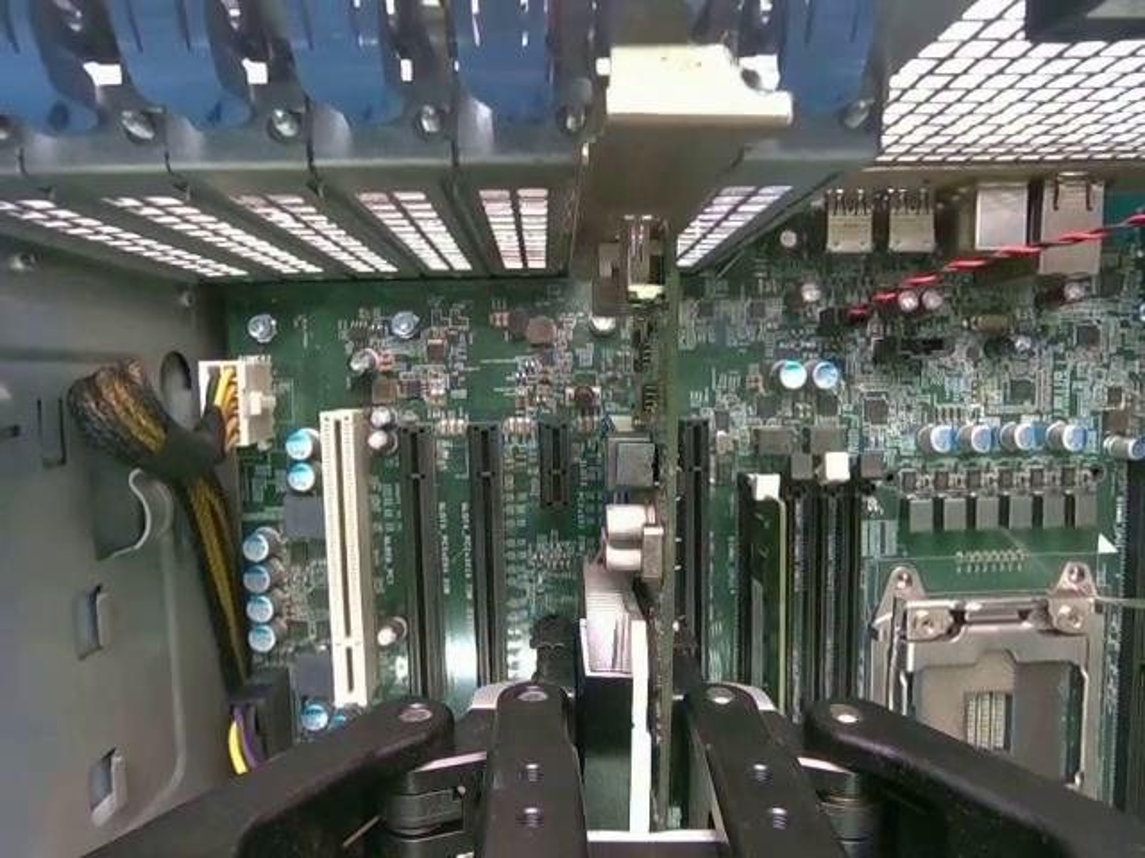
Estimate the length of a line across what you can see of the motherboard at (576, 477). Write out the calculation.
Real size: about 27.5 cm
Opposite edges: (239, 452), (1124, 518)
Apparent size = sqrt((1124 - 239)^2 + (518 - 452)^2) = 887 px
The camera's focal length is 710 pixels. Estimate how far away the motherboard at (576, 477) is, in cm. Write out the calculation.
Distance = focal length * real size / apparent size = 710 * 27.5 / 887 = 22.0 cm
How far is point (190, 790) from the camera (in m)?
0.19
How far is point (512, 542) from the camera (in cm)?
21.4
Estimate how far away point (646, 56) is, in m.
0.09
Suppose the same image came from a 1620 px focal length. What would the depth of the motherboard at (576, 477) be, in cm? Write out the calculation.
Distance = focal length * real size / apparent size = 1620 * 27.5 / 887 = 50.2 cm
